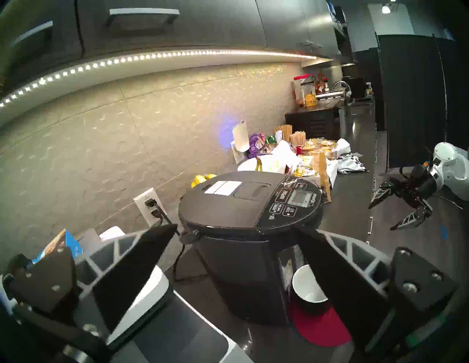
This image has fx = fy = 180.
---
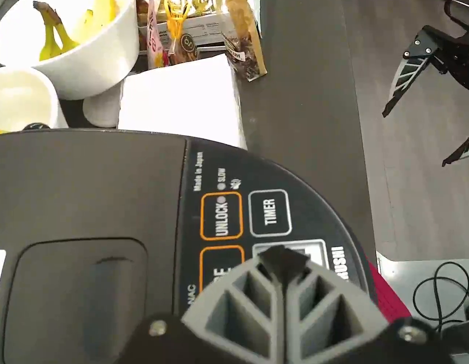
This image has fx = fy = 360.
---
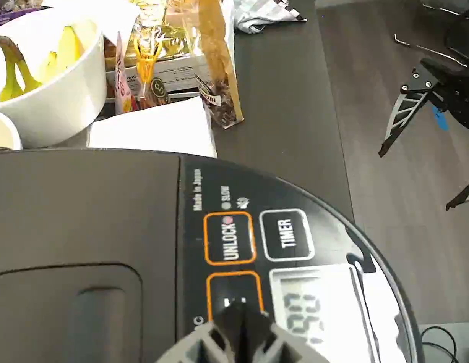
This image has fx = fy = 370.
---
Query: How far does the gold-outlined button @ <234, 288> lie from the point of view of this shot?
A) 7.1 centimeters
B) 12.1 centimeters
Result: B)
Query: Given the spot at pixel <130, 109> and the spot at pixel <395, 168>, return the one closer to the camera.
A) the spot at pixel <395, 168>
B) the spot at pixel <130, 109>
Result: B)
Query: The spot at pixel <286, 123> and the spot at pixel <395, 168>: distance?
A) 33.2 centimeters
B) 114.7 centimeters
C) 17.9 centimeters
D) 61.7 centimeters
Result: B)
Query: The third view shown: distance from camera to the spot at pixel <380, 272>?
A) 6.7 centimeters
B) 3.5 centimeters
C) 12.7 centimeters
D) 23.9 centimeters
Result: C)
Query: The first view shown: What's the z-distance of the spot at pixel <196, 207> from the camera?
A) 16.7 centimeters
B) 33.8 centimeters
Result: B)
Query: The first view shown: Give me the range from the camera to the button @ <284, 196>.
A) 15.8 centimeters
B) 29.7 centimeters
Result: B)
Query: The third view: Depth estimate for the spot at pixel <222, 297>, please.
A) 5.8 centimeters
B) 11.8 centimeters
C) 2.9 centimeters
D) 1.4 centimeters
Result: B)
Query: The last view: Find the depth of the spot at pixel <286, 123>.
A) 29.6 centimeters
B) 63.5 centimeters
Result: B)
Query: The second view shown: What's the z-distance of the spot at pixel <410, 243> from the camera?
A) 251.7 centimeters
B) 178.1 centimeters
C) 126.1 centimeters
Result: C)
